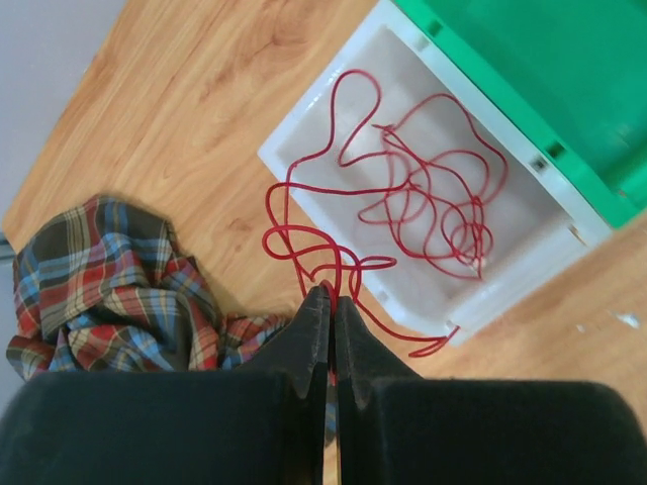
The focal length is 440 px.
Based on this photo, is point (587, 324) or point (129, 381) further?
point (587, 324)

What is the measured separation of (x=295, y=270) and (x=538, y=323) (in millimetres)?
193

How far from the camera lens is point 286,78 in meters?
0.356

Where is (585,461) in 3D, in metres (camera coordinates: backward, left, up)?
(-0.030, -0.019, -0.016)

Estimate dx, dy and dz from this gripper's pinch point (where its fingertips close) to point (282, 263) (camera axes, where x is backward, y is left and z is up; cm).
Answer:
(-23.3, 3.9, 0.2)

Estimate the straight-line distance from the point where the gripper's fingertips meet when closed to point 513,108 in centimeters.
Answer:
14.2

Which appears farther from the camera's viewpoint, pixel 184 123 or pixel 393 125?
pixel 184 123

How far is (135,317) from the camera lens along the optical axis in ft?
1.292

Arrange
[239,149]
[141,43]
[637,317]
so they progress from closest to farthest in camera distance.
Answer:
[637,317] < [239,149] < [141,43]

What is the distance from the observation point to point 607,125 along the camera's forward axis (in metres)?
0.262

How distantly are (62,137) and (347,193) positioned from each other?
361 millimetres

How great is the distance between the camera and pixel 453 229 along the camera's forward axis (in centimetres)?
30.9

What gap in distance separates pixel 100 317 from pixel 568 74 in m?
0.426

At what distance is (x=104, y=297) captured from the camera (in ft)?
1.292

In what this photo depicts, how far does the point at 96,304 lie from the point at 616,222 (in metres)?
0.416

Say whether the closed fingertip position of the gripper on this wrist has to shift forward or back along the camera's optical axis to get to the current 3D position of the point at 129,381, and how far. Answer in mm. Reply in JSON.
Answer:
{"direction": "back", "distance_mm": 115}

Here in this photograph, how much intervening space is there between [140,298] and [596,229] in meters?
0.346

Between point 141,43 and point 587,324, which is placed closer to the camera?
point 587,324

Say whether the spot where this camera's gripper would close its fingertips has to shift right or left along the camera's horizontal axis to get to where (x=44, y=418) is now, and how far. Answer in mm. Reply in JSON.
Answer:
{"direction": "left", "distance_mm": 24}

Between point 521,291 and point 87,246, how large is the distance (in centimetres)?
39.3

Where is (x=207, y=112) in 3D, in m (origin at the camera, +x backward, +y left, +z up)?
(-0.396, 0.104, 0.117)

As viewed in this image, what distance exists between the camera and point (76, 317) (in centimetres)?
40.4

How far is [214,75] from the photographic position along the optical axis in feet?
1.269

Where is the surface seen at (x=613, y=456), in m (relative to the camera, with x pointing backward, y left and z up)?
(-0.030, -0.021, -0.015)

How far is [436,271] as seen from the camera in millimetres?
316

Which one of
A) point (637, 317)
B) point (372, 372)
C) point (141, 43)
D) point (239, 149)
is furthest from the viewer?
point (141, 43)

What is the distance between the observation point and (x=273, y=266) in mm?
387
